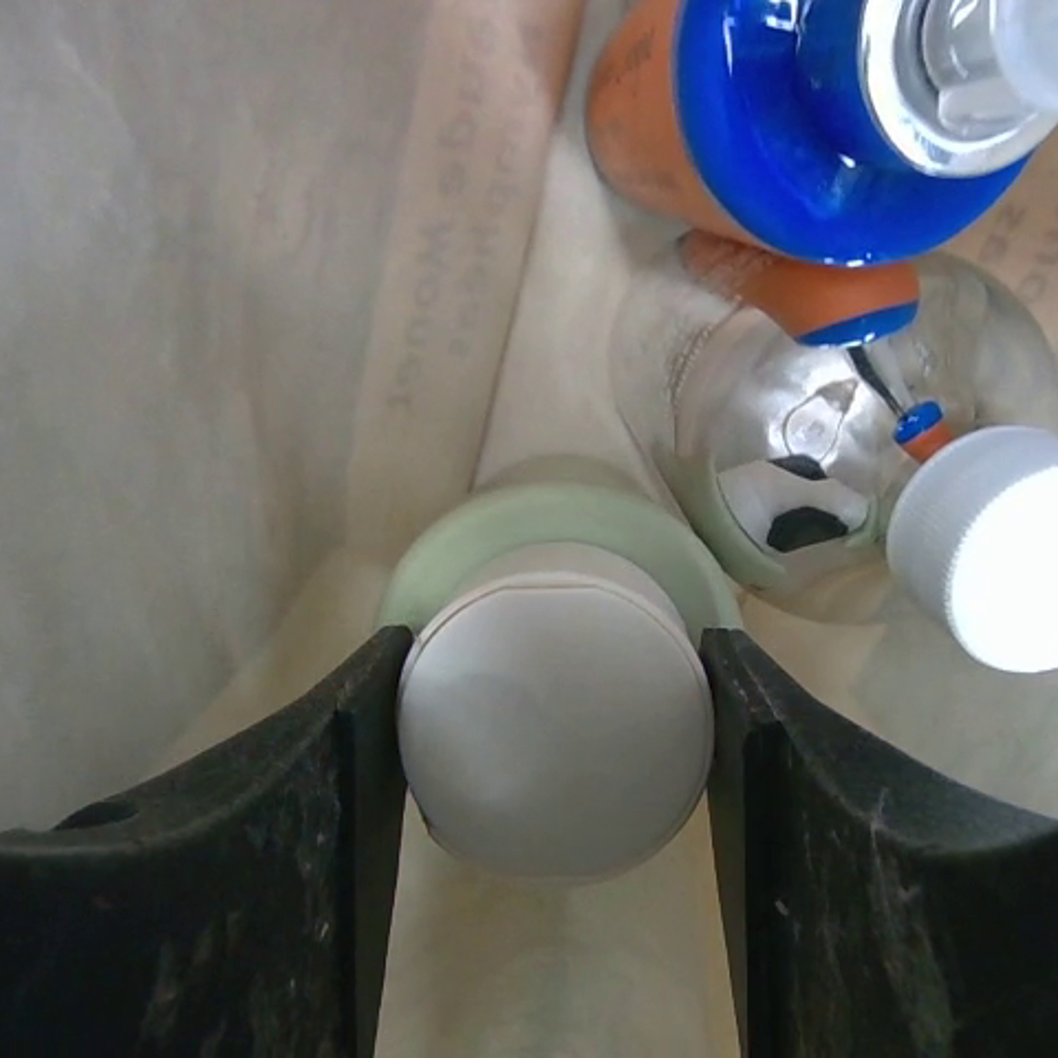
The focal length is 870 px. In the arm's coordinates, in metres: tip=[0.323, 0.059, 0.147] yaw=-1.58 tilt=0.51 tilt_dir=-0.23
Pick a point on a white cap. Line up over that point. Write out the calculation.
White cap: pixel (1021, 541)
Spot straight below the gripper: (561, 639)
Offset right in the picture ≈ 0.055 m
Offset up in the picture ≈ 0.032 m
Picture right, in the arm's axes = (cos(yaw), sin(yaw)) = (cos(-1.58), sin(-1.58)) = (-0.009, -1.000)
Picture up, in the arm's axes = (-sin(yaw), cos(yaw)) = (1.000, -0.009)
Move = offset right · picture right + offset up · picture up = 0.055 · (-0.009, -1.000) + 0.032 · (1.000, -0.009) = (0.032, -0.055) m
Goal = tip + move = (0.323, 0.059) + (0.032, -0.055) = (0.355, 0.004) m
Length of the move = √(0.032² + (-0.055)²) = 0.064 m
Lined up before moving (within 0.02 m)? 0.064 ≥ 0.02, so no
